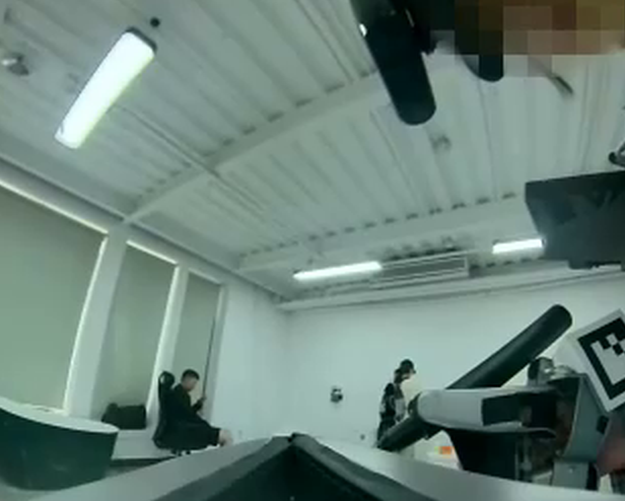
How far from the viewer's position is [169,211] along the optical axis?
136.61 inches

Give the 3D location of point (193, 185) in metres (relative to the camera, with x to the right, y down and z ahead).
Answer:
(-1.094, -0.623, 2.705)

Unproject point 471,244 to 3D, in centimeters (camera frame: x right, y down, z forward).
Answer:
(195.2, -9.8, 359.3)

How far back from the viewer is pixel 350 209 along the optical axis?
132.28 inches

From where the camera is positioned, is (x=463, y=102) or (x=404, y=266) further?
(x=404, y=266)

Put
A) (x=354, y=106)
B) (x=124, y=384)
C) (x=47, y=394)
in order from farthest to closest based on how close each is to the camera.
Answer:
1. (x=124, y=384)
2. (x=47, y=394)
3. (x=354, y=106)

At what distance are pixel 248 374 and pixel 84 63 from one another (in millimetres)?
4370

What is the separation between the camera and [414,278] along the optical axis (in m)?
3.98

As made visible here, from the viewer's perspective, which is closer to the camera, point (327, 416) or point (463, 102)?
point (463, 102)

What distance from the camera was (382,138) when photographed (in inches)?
96.46

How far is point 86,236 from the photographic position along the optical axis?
306.8cm

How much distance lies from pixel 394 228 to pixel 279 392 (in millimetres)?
3401

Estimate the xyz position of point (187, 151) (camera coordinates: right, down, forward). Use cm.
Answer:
(-105.4, -87.6, 245.6)

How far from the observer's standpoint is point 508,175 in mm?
2641

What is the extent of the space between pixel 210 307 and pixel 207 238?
103.4 cm

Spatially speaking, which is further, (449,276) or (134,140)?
(449,276)

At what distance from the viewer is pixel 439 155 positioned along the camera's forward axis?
2.54 m

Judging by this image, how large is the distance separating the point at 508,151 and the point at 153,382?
4.53 metres

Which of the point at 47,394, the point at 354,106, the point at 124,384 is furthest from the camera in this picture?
the point at 124,384

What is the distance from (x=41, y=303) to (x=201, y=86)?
276.6 centimetres

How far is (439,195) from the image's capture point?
301.9 centimetres

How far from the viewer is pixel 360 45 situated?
1.75m

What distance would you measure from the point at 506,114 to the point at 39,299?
463.6 cm
